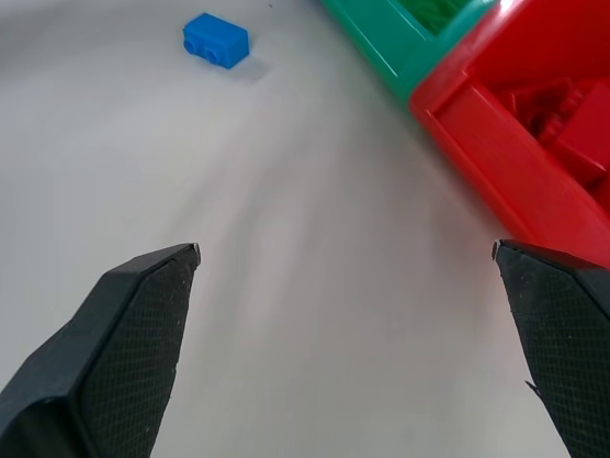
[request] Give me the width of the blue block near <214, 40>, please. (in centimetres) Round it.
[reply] 2 centimetres
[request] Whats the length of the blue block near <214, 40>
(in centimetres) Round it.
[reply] 4 centimetres
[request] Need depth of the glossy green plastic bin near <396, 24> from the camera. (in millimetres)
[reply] 202 millimetres
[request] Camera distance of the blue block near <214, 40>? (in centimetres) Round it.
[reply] 23 centimetres
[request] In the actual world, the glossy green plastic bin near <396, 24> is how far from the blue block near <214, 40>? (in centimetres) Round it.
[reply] 10 centimetres
